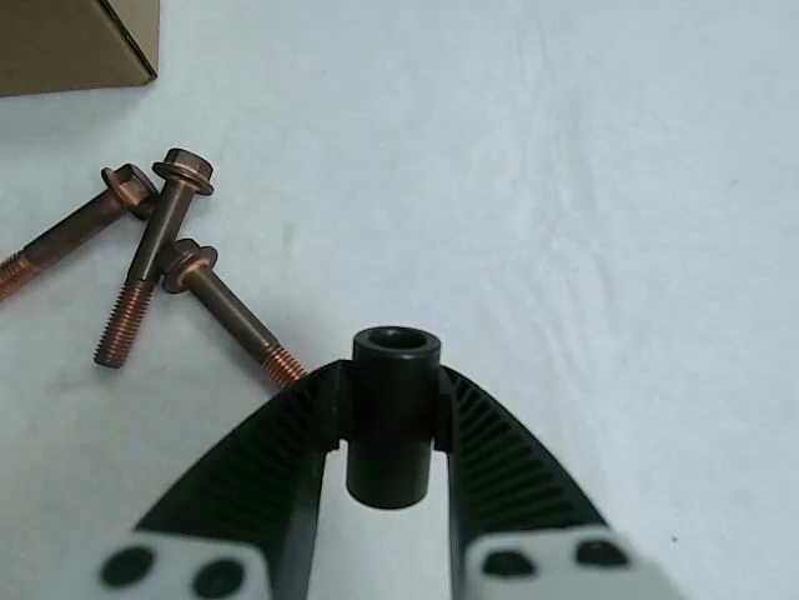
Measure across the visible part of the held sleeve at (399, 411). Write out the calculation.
Actual span ≈ 4.3 cm
Opposite edges: (393, 508), (405, 328)
Span in pixels = sqrt((405 - 393)^2 + (508 - 328)^2) = 180 px
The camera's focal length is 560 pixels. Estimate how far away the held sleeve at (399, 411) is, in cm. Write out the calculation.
Distance from the camera = focal length * actual span / span in pixels = 560 * 4.3 / 180 = 13.4 cm
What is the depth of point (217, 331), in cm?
18.9
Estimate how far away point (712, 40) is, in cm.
21.6
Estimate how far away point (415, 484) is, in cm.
13.2
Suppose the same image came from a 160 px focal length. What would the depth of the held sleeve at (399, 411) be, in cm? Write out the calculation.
Distance from the camera = focal length * actual span / span in pixels = 160 * 4.3 / 180 = 3.8 cm
